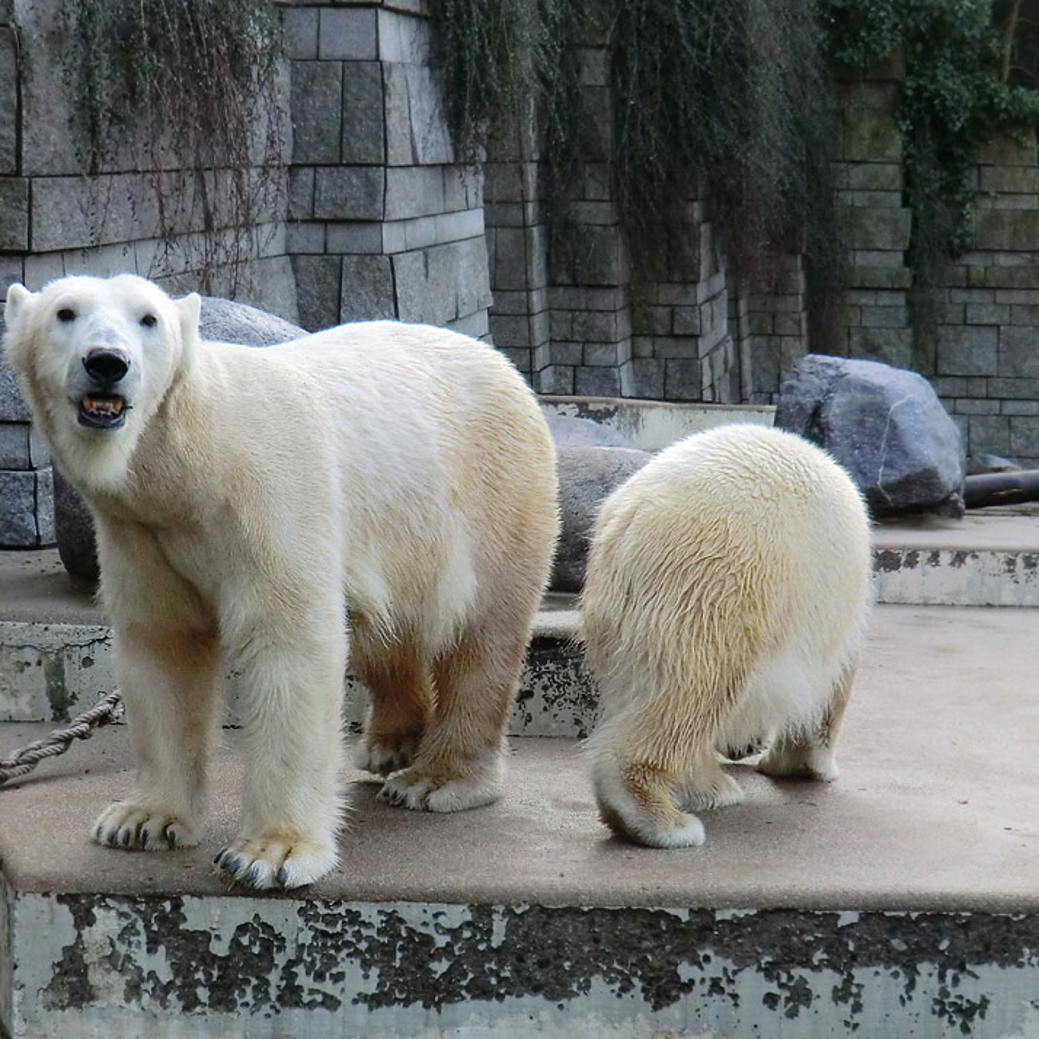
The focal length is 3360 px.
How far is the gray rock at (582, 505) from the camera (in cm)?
853.1
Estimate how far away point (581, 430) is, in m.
11.828
